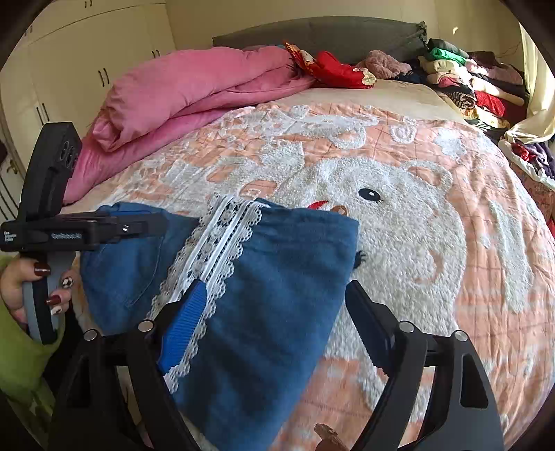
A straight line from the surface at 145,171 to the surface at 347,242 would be 47.9cm long.
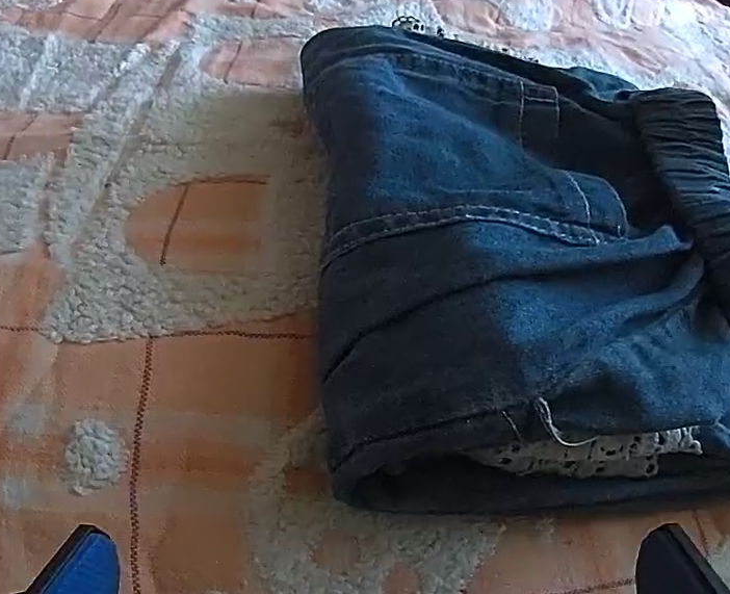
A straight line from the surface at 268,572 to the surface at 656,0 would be 65.7cm long.
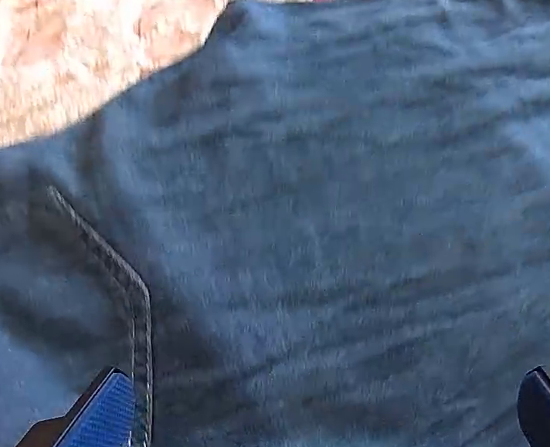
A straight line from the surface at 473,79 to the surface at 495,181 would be 5.6cm long.
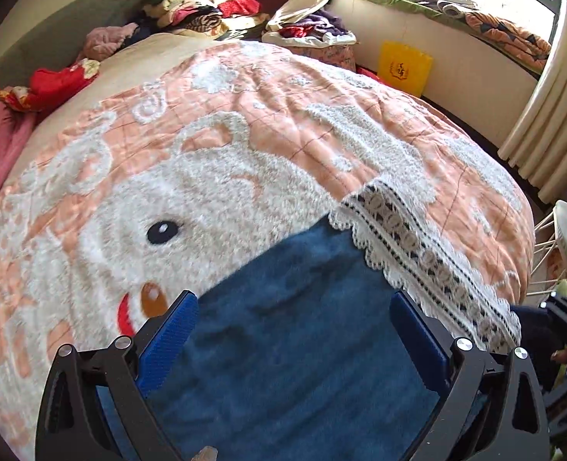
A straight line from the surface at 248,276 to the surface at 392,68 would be 148.1cm long.
